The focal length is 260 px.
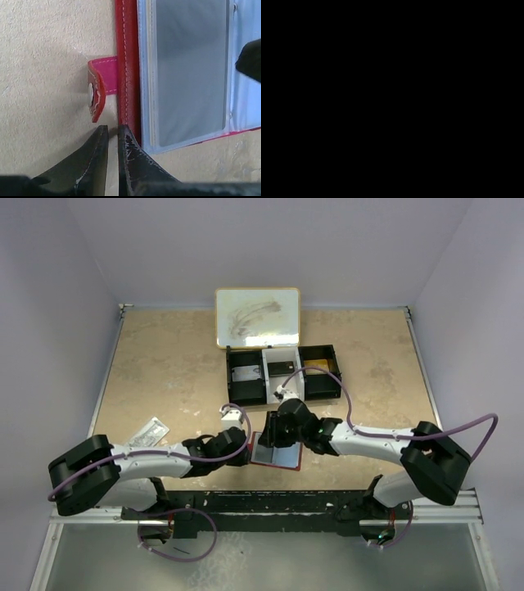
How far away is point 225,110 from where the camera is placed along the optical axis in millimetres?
174

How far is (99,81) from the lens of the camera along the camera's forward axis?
0.411ft

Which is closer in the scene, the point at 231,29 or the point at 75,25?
the point at 75,25

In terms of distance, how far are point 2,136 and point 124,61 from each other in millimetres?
75

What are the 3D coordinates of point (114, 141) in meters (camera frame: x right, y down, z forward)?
(-0.009, 0.026, 0.158)

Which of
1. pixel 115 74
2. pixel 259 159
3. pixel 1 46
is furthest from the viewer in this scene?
pixel 259 159

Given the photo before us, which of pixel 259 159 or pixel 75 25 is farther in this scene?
pixel 259 159

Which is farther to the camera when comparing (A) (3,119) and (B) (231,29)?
(B) (231,29)

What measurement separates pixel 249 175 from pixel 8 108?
18.5 cm

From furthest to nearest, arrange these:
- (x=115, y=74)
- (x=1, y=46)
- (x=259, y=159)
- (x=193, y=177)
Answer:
1. (x=259, y=159)
2. (x=193, y=177)
3. (x=115, y=74)
4. (x=1, y=46)

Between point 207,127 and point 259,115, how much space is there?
0.05 m

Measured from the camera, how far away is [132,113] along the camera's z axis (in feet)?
0.50

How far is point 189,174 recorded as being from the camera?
0.19m

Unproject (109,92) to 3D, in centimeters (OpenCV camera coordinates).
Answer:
(-1.2, -0.3, 14.8)

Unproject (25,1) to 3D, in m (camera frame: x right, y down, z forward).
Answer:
(-0.051, -0.046, 0.123)

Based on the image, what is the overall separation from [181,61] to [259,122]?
8.3 cm

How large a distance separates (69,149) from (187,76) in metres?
0.08

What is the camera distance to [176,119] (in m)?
0.16

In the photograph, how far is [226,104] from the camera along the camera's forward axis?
173 mm

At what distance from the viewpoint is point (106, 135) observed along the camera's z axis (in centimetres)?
13.8

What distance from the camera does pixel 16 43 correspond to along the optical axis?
0.411ft

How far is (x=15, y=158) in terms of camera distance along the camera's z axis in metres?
0.14

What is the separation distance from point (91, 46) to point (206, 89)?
0.249 feet
